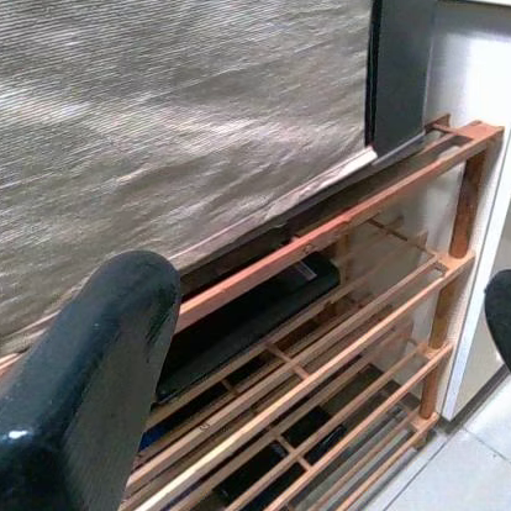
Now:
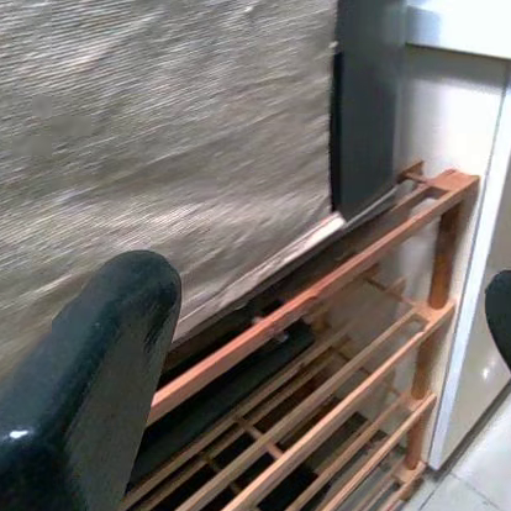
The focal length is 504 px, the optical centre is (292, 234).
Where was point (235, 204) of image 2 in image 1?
[282, 124]
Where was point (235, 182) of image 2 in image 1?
[283, 103]
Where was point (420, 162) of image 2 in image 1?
[447, 115]
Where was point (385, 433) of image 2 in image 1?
[399, 384]
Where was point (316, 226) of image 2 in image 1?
[351, 157]
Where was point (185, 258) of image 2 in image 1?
[239, 167]
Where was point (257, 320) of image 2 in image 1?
[295, 238]
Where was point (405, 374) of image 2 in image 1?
[424, 325]
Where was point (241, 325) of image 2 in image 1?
[279, 244]
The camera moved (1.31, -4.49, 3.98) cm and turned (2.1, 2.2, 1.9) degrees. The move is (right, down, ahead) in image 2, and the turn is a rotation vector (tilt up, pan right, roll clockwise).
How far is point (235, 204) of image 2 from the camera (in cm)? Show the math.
Match in image 1: (282, 124)
Lens distortion: small
Without the rotation = (282, 124) rotated by (-2.1, -2.2, -1.9) degrees = (259, 144)
Disparity in y = 144 − 204 = -60 px
Pixels from centre = 144 − 234 = -90 px
Depth = (focal length × move down − pixels from centre × move ahead) / disparity = (504 × (-4.49) − (-90) × 3.98) / (-60) = (-2262.96 − (-358.2)) / (-60) = -1904.76 / (-60) = 31.7 cm
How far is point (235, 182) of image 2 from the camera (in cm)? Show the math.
Match in image 1: (283, 103)
Lens distortion: small
Without the rotation = (283, 103) rotated by (-2.1, -2.2, -1.9) degrees = (260, 123)
Disparity in y = 123 − 182 = -59 px
Pixels from centre = 123 − 234 = -111 px
Depth = (focal length × move down − pixels from centre × move ahead) / disparity = (504 × (-4.49) − (-111) × 3.98) / (-59) = (-2262.96 − (-441.78)) / (-59) = -1821.18 / (-59) = 30.9 cm
